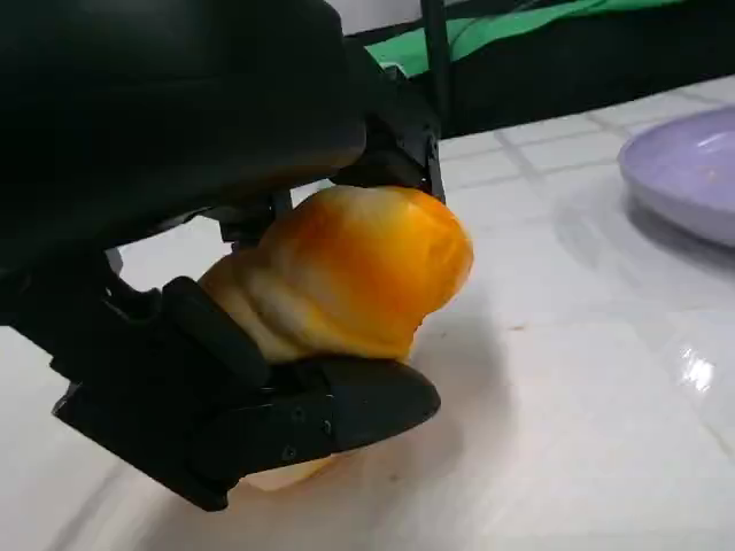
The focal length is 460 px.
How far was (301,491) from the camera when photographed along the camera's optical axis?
13.2 cm

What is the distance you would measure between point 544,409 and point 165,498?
0.122 meters

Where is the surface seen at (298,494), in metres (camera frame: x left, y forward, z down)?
(0.022, 0.132, 0.064)

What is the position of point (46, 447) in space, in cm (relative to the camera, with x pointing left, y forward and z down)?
(13.1, 17.9, 6.8)

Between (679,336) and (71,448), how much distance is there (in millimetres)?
227

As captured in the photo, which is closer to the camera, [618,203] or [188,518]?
[188,518]

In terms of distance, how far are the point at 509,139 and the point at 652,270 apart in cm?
28.5

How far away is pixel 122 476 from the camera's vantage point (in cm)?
15.5

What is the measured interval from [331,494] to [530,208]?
0.211 m

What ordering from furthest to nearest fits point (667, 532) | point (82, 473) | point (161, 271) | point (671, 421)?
1. point (161, 271)
2. point (82, 473)
3. point (671, 421)
4. point (667, 532)

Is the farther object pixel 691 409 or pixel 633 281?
pixel 633 281

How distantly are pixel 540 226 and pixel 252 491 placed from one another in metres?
0.196

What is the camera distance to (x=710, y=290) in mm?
167

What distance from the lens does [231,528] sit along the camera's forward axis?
0.126m

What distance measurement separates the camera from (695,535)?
9.7 centimetres

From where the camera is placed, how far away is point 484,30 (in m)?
0.509

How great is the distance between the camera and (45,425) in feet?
0.634

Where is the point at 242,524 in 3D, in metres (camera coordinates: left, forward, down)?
(0.037, 0.127, 0.070)

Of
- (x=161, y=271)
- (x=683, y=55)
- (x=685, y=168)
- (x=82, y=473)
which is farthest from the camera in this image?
(x=683, y=55)

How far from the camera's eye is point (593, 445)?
0.401 ft

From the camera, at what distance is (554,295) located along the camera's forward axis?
0.189 meters

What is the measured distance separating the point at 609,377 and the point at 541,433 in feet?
0.105

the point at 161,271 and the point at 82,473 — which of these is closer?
the point at 82,473
